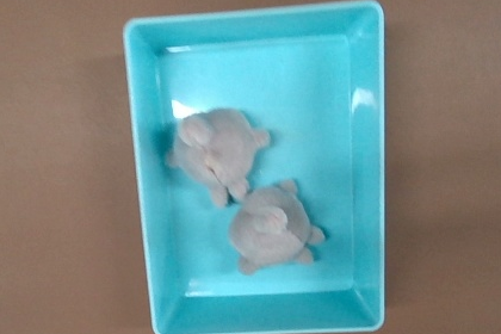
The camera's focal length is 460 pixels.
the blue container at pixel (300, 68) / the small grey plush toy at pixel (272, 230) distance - 7.8in
